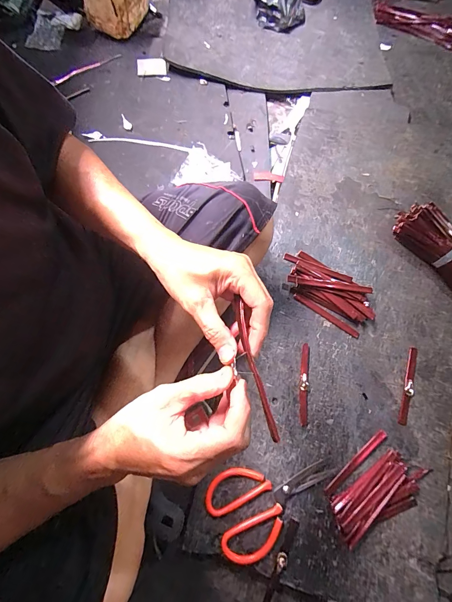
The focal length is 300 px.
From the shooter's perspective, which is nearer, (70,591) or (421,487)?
(70,591)

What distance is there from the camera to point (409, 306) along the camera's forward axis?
61.2cm

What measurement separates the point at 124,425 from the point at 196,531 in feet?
1.218

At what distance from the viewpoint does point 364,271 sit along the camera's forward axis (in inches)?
24.75

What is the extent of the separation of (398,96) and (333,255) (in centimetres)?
47.1

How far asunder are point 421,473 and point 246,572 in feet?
1.094

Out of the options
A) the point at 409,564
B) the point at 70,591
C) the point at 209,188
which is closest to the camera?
the point at 70,591

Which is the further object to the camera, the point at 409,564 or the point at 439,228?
the point at 439,228

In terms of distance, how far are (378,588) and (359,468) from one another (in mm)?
158

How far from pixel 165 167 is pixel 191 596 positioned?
78.1 cm

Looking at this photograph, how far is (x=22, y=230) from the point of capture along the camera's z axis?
0.268 metres

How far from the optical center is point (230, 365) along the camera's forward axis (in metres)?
0.274

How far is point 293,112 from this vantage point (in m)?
0.742

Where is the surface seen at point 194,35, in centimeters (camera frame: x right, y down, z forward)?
(-8.4, -71.3, 75.4)

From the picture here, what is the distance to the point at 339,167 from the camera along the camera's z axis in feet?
2.263

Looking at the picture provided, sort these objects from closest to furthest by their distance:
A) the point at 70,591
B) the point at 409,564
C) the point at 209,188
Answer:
the point at 70,591, the point at 209,188, the point at 409,564

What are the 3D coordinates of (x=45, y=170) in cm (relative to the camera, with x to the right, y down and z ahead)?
(-20.2, -14.8, 33.1)

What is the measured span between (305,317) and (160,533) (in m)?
0.421

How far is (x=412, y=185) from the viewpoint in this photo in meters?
0.672

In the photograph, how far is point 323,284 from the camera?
0.593 meters

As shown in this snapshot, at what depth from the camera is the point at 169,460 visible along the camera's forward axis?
0.773 ft

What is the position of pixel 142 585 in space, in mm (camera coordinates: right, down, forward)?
(-133, 451, 520)
